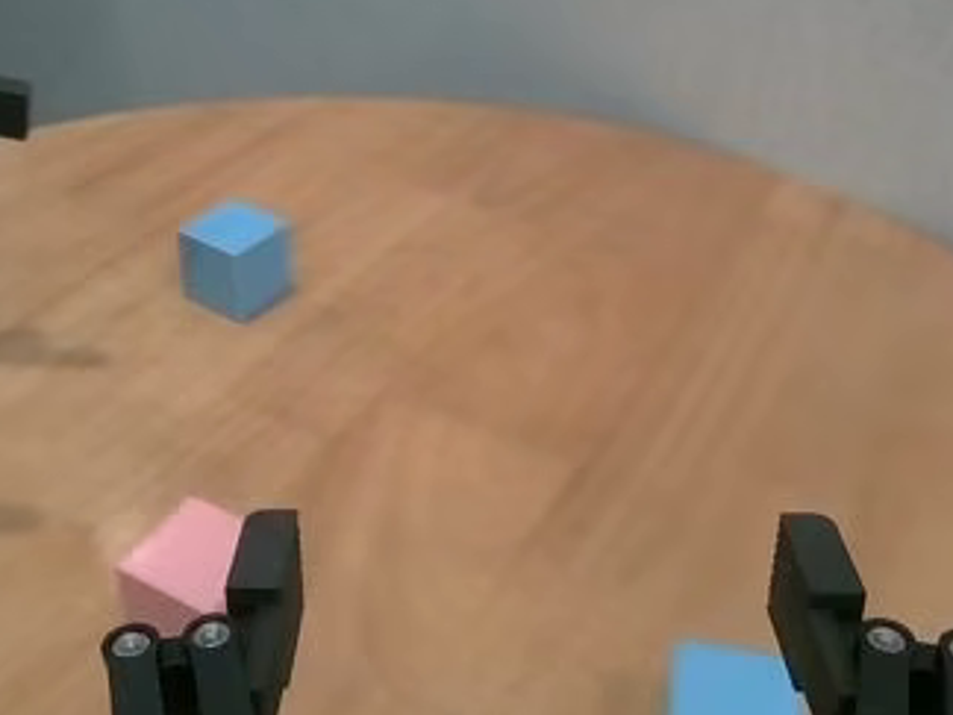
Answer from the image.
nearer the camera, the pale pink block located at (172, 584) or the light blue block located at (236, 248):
the pale pink block
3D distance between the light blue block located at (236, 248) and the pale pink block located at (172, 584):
0.161 m
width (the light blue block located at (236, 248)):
0.042 m
